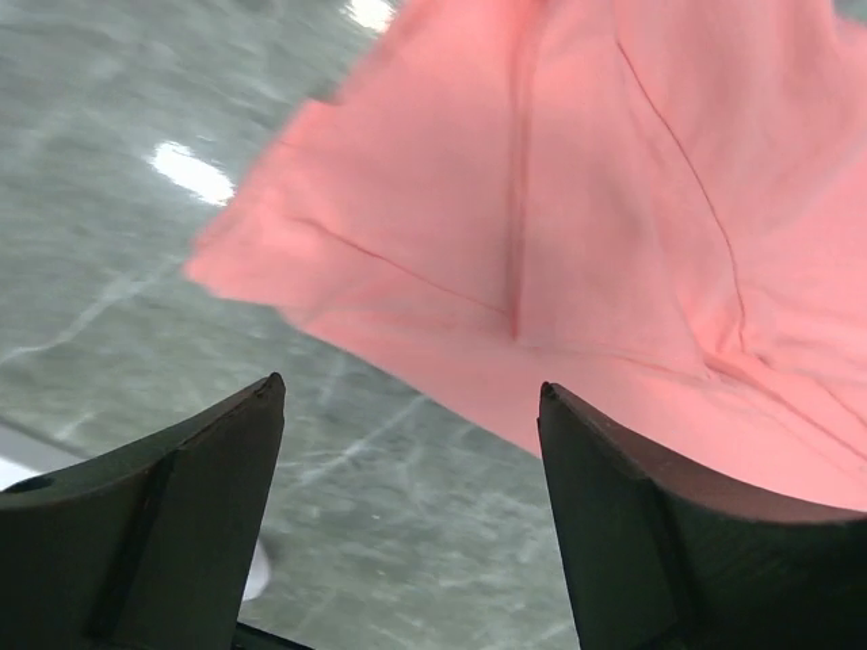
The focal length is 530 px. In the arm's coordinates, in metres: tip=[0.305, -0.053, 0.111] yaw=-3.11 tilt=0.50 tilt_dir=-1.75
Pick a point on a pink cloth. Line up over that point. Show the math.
Pink cloth: pixel (598, 197)
Spot straight below the gripper: (395, 279)
Offset right in the image: about 0.091 m
Offset up in the image: about 0.038 m
Image right, in the arm's axes = (cos(yaw), sin(yaw)) = (cos(-3.11), sin(-3.11)) = (-1.000, -0.032)
Image up, in the arm's axes = (-sin(yaw), cos(yaw)) = (0.032, -1.000)
Move = offset right * image right + offset up * image up = 0.091 * (-1.000, -0.032) + 0.038 * (0.032, -1.000) = (-0.090, -0.041) m
New position = tip + move = (0.305, -0.053) + (-0.090, -0.041) = (0.215, -0.094) m
Length of the move = sqrt((-0.090)^2 + (-0.041)^2) = 0.099 m
Lined up already (within 0.02 m)? 0.099 >= 0.02, so no
